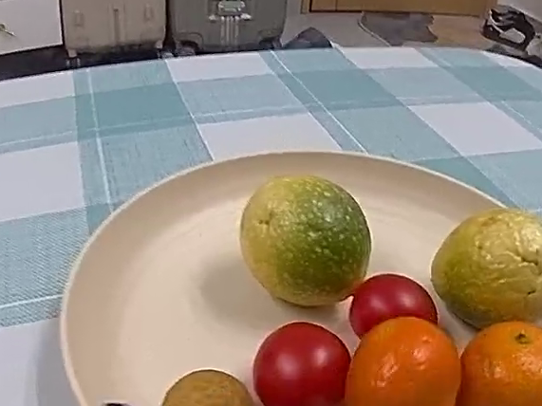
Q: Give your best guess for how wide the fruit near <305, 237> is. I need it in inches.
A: 1.8 in
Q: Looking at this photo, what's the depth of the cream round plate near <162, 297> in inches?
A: 8.8 in
